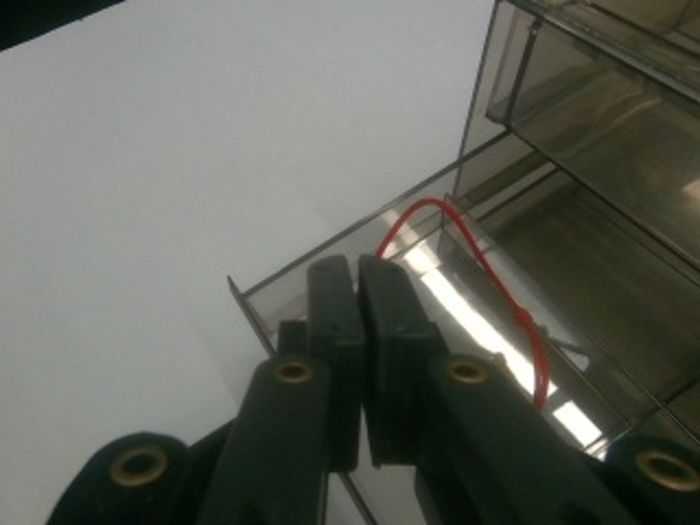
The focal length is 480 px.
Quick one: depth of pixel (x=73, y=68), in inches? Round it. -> 10 inches
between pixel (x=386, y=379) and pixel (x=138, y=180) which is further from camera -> pixel (x=138, y=180)
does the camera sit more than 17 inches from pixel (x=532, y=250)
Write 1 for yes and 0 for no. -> 0
